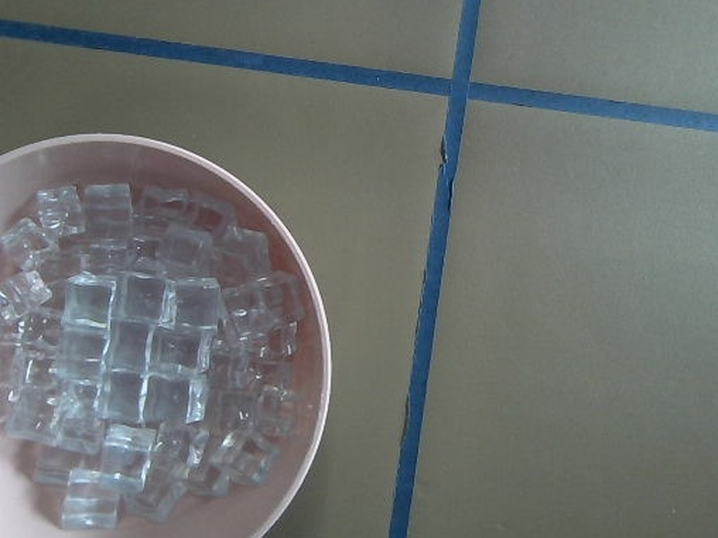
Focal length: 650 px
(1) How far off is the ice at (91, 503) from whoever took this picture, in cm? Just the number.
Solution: 32.2
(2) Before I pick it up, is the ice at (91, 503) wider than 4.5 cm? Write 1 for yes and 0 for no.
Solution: 0
